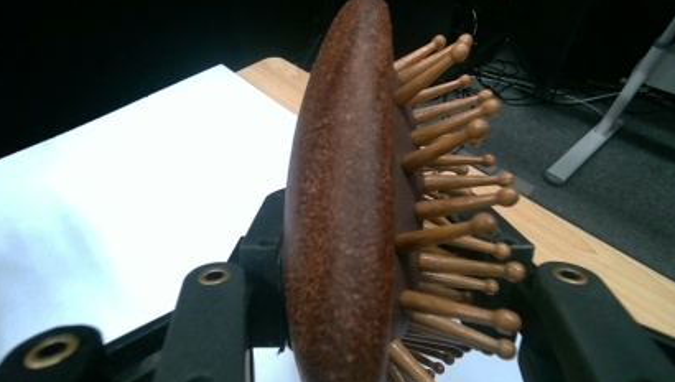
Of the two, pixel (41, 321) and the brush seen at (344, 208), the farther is pixel (41, 321).
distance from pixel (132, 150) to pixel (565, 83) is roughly 179 centimeters
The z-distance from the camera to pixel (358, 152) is 6 centimeters.
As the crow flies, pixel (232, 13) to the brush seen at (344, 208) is 131 centimeters.
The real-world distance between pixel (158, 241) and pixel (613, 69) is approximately 172 centimeters.
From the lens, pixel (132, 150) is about 43 centimeters away.
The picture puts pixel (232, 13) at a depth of 118 centimeters.
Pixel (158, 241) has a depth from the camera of 35 centimeters.
